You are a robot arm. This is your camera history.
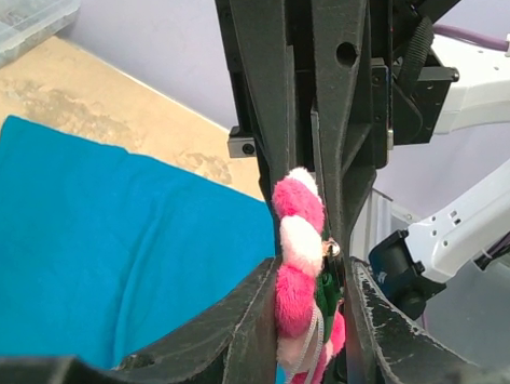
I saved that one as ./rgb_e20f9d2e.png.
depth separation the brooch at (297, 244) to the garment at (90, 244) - 40.4 cm
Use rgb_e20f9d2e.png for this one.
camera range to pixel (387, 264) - 52.9 cm
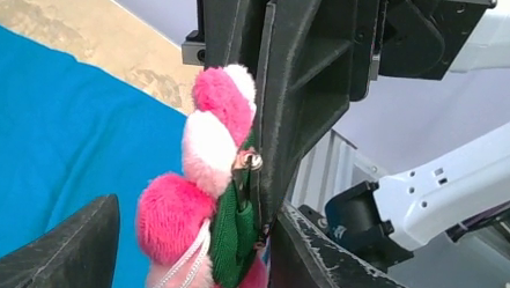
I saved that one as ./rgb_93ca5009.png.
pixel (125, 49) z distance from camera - 66.3 cm
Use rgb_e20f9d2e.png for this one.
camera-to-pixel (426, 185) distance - 80.7 cm
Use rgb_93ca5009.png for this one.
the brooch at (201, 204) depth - 10.7 cm
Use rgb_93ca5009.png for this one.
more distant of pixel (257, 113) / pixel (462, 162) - Pixel (462, 162)
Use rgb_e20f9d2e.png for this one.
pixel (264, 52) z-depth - 17.3 cm
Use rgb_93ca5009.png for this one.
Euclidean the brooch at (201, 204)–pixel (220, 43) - 5.4 cm
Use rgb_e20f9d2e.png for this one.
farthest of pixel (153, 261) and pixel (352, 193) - Pixel (153, 261)
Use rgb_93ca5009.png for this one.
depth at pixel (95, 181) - 50.9 cm
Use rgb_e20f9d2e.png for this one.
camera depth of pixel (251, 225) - 64.9 cm
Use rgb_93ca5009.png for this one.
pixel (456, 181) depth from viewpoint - 46.4 cm
